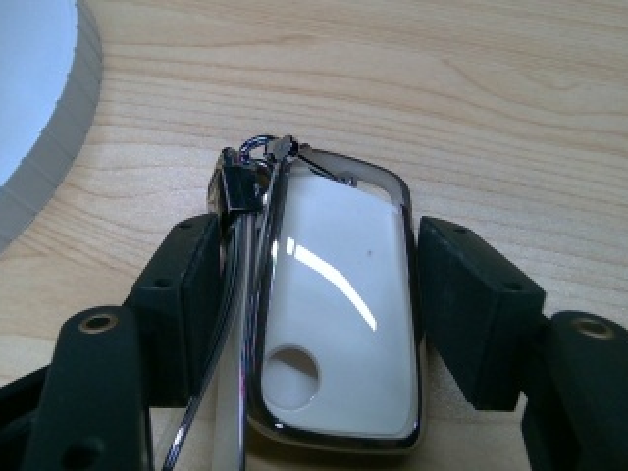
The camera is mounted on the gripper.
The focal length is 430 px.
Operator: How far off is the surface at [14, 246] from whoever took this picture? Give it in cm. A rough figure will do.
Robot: Approximately 12 cm.
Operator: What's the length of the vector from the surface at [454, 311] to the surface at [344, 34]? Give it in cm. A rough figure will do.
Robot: Approximately 10 cm.
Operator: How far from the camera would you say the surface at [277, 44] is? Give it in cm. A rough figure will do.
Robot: Approximately 14 cm.
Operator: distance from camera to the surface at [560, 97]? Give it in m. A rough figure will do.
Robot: Approximately 0.13 m.
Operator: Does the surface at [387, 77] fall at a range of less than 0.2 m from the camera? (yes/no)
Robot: Yes.
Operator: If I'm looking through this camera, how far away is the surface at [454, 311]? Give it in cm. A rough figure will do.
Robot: Approximately 8 cm.
